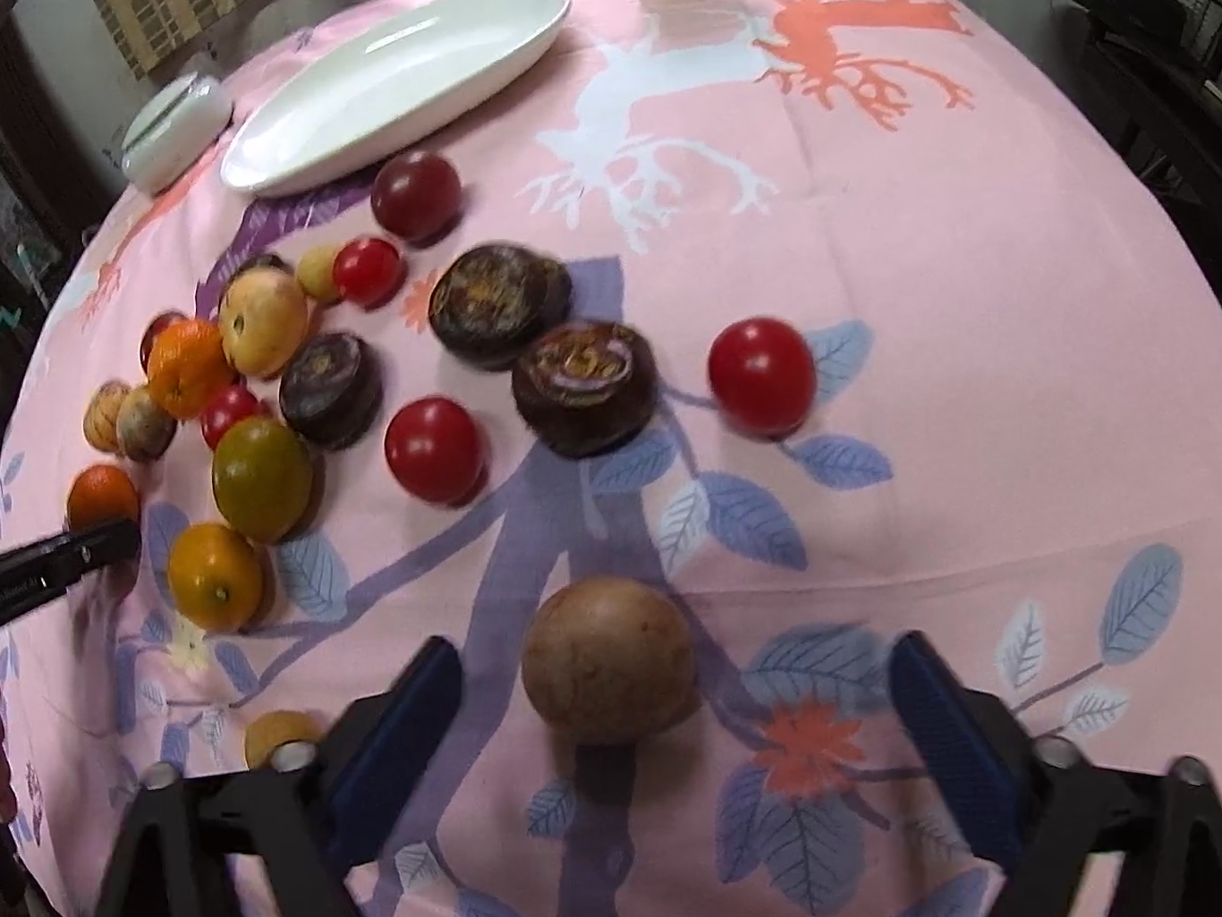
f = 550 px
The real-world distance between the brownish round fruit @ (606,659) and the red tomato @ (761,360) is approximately 0.084 m.
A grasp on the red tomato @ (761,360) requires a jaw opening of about 0.029 m.
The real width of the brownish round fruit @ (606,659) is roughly 0.040 m.
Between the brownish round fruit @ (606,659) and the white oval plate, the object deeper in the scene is the white oval plate.
